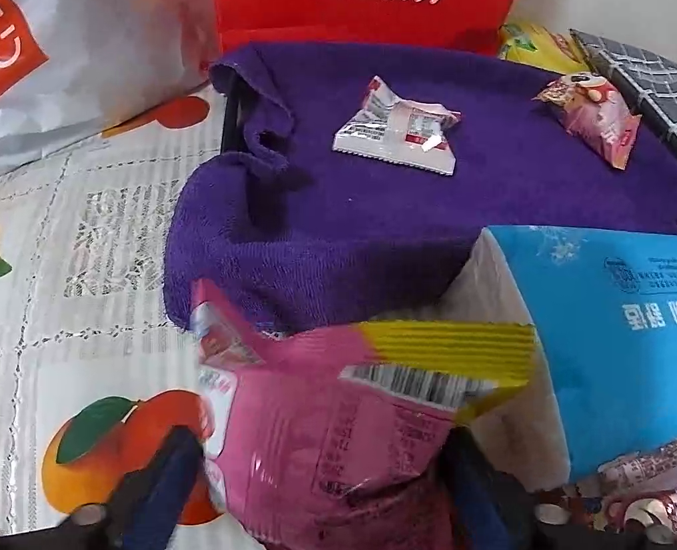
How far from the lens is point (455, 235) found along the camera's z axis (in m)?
0.203

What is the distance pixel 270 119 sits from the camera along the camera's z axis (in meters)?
0.235

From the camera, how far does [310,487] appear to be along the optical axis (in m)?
0.082

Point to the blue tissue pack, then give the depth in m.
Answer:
[640,329], 0.108 m

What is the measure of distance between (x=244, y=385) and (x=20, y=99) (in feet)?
0.843

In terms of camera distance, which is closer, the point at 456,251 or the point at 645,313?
the point at 645,313

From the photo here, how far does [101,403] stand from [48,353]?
0.041m

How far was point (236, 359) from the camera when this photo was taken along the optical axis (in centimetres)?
9.8

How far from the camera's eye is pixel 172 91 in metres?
0.273

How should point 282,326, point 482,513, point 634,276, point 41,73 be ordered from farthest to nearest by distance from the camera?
point 41,73 → point 282,326 → point 634,276 → point 482,513

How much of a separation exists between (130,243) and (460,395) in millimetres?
172

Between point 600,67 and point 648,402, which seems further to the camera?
point 600,67

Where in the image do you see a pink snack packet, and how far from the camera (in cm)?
(346, 463), 8.4 cm

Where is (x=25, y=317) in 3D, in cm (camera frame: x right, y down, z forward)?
(-15.4, 1.6, 15.9)

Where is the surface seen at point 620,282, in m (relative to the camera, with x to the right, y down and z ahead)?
(0.098, -0.001, 0.118)

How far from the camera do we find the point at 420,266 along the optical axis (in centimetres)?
15.4

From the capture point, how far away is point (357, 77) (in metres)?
0.284

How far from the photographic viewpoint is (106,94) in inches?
9.10

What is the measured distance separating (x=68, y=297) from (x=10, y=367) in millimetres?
46

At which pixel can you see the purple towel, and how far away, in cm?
(326,223), 20.0 cm
